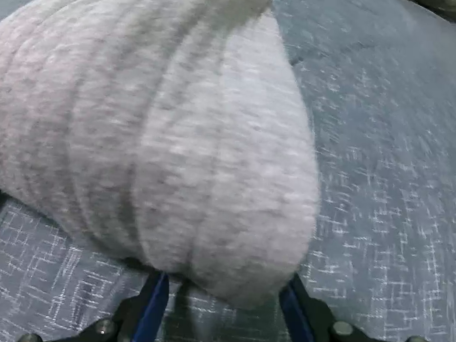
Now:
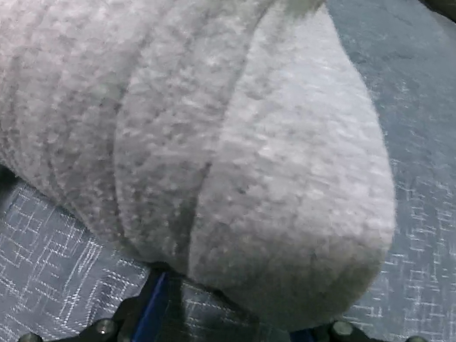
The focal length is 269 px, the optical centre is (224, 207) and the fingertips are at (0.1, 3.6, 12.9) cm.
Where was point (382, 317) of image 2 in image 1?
[347, 298]
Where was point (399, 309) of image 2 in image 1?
[364, 289]
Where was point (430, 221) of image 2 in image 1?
[395, 203]
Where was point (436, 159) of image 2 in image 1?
[399, 142]
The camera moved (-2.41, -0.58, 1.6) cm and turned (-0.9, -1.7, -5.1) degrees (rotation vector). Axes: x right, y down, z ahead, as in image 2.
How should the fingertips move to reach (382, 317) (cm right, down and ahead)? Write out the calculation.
Match in image 1: (347, 298)
Lens distortion: too large to triangulate
Depth by eye ≈ 15.2 cm
Right of the camera ≈ 11.0 cm
Down from the camera ≈ 7.7 cm
From the fingertips = (right, down, depth) − fingertips = (11.0, 7.7, 15.2) − (0.1, 3.6, 12.9) = (10.9, 4.1, 2.3) cm
Between the fingers? no
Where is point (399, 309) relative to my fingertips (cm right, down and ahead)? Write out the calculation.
Match in image 1: (364, 289)
Lens distortion: too large to triangulate
Depth by eye ≈ 15.4 cm
Right of the camera ≈ 12.6 cm
Down from the camera ≈ 7.4 cm
From the fingertips = (right, down, depth) − fingertips = (12.6, 7.4, 15.4) − (0.1, 3.6, 12.9) = (12.5, 3.8, 2.5) cm
Between the fingers? no
